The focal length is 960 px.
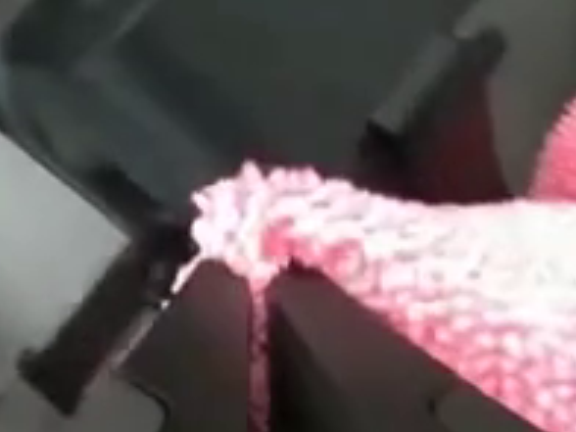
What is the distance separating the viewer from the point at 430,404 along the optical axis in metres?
0.07

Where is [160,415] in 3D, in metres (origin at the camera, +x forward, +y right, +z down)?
(0.067, -0.009, 0.014)

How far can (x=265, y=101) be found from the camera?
0.378ft

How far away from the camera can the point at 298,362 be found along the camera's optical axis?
0.277ft

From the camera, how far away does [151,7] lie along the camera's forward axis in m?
0.11

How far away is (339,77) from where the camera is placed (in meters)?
0.12

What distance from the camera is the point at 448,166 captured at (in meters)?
0.18

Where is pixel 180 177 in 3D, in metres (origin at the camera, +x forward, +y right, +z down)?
(0.119, -0.014, -0.005)

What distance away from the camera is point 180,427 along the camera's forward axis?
66mm

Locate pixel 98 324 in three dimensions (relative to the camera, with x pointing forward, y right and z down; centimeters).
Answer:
(16.8, -3.4, 1.9)

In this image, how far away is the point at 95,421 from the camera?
66 mm

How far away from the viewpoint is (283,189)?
115 mm
